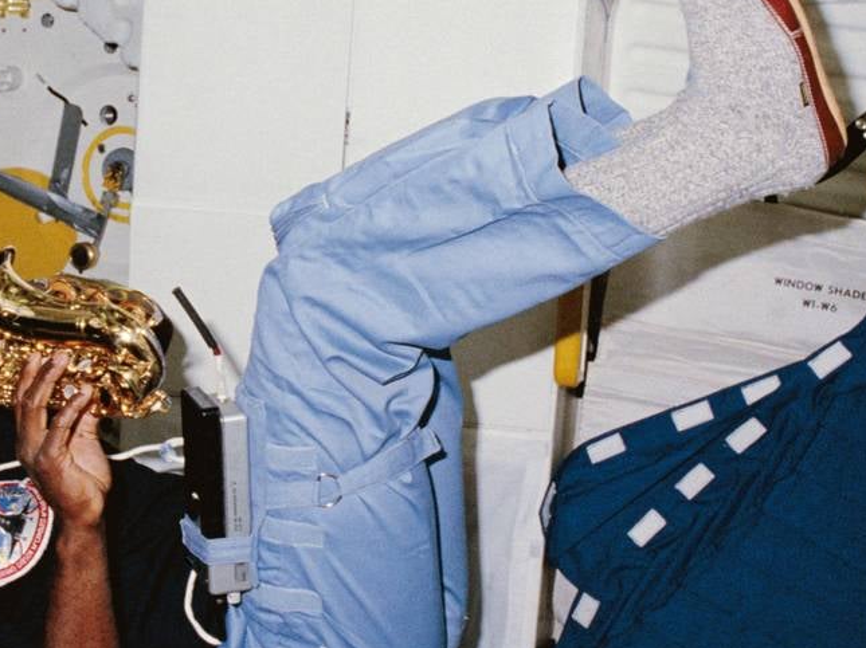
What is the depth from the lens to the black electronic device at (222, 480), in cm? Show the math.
Edge pixels: (211, 395), (222, 597)
Physical size across the view ~ 30.4 cm
Size in the image = sqrt((222 - 211)**2 + (597 - 395)**2) = 202 px
Focal length ~ 1200 px
Distance from the camera = focal length * physical size / size in the image = 1200 * 30.4 / 202 = 180.6 cm
